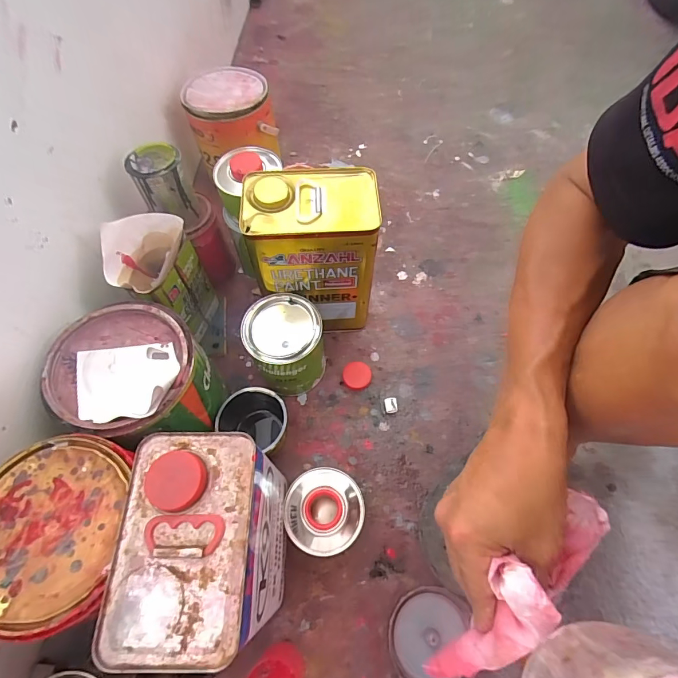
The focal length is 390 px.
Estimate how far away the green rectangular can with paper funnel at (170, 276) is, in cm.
59.1
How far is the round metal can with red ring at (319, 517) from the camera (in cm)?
51.2
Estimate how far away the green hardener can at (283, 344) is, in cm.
58.8
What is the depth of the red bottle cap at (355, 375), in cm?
63.2
